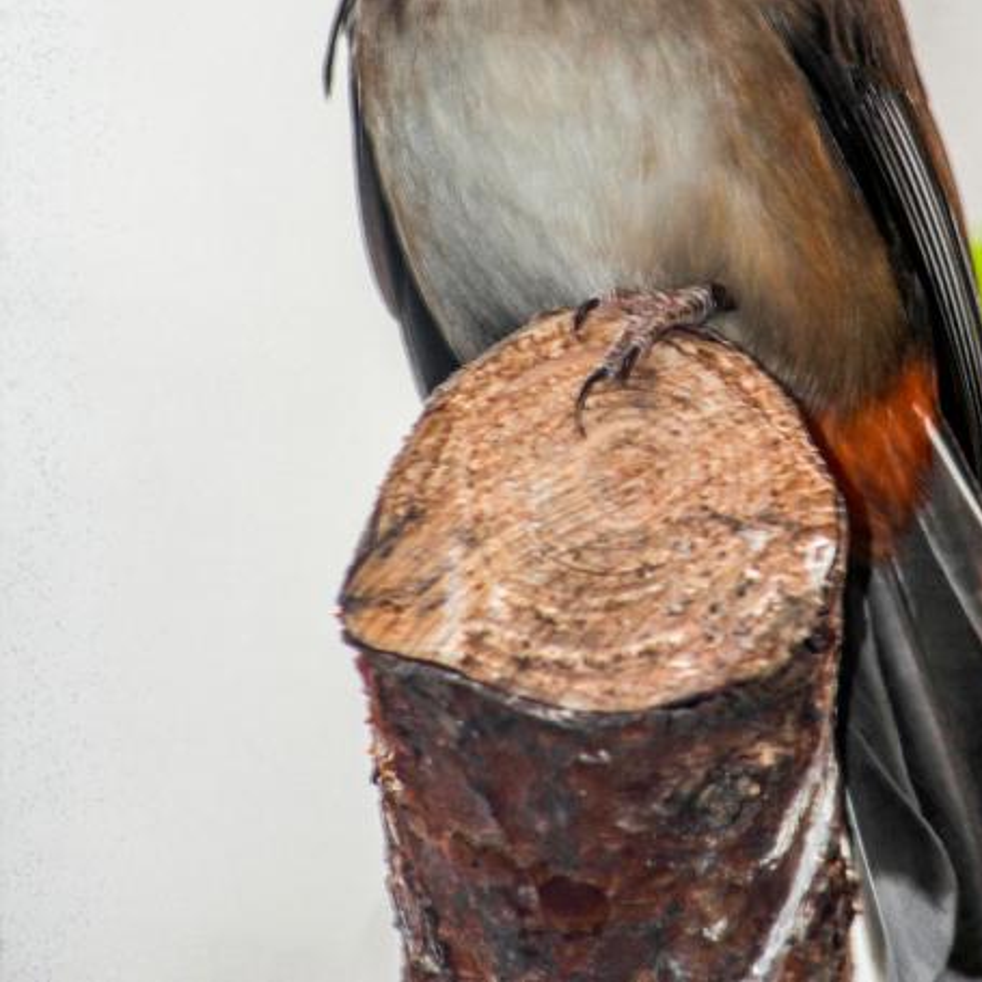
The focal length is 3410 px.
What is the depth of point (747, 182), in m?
0.491
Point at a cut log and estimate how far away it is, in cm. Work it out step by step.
Pixel: (607, 672)
Edge pixels: (588, 322), (626, 976)
Span in pixels = √((626 - 588)² + (976 - 322)²) = 655 px
Physical span ≈ 7.7 cm
Depth = focal length · physical span / span in pixels = 3410 · 7.7 / 655 = 40.1 cm
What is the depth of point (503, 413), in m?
0.435
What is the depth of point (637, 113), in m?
0.485
